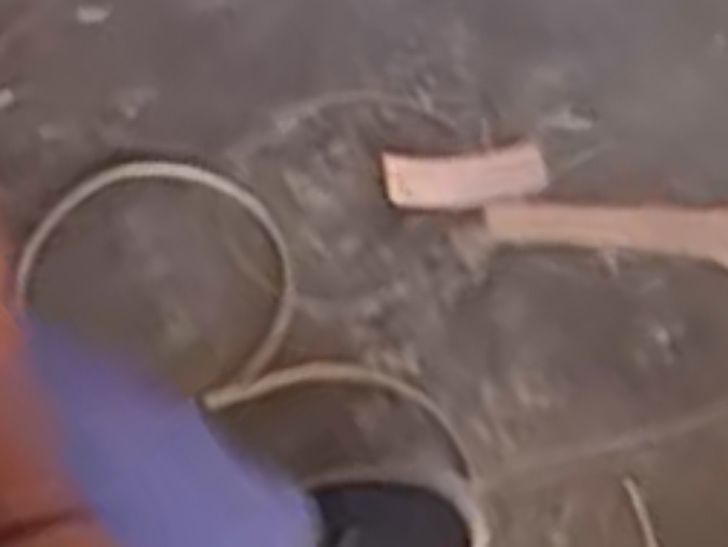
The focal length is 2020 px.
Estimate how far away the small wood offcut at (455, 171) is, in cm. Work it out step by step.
Endpoints: (384, 185), (547, 170)
Physical size ≈ 13.0 cm
Size in the image = sqrt((547 - 384)^2 + (185 - 170)^2) = 164 px
Depth = focal length * physical size / size in the image = 2020 * 13.0 / 164 = 160.1 cm
